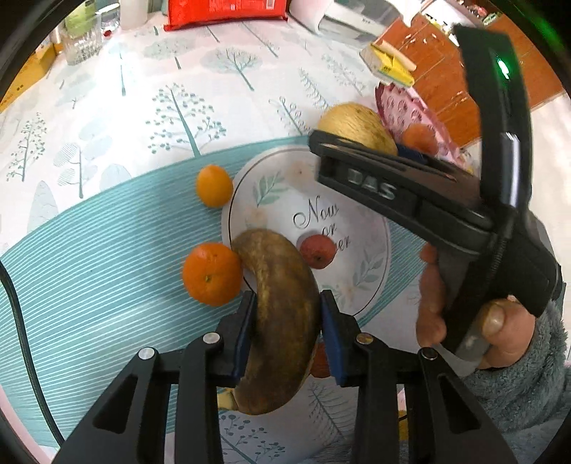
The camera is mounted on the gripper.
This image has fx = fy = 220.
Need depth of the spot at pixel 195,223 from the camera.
18.0cm, roughly.
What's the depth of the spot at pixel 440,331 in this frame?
10.2cm, roughly.
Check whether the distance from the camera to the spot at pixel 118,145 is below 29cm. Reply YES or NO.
YES
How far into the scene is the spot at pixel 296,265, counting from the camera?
That's 11.2cm.
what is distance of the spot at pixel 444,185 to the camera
6.5cm, roughly.
